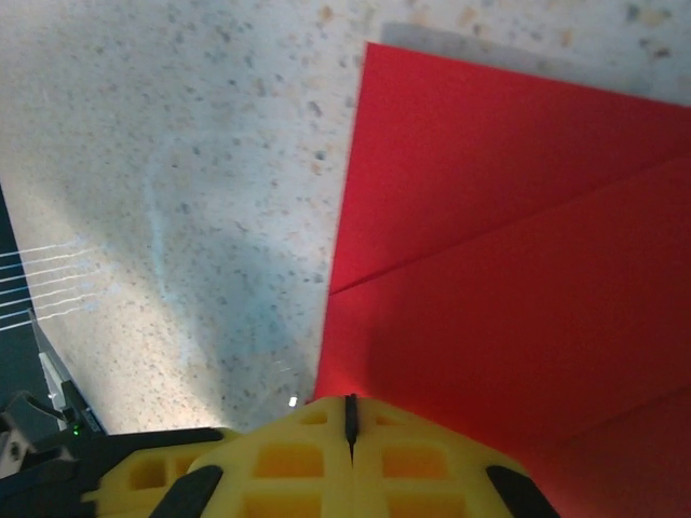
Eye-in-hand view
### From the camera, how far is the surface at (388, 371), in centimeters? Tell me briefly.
9.9 cm or so.

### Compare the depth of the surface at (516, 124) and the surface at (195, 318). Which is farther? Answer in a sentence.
The surface at (195, 318) is further.

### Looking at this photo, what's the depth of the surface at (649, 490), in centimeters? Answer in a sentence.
It's 6.4 cm away.

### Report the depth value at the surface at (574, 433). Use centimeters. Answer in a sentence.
Its depth is about 7.0 cm.

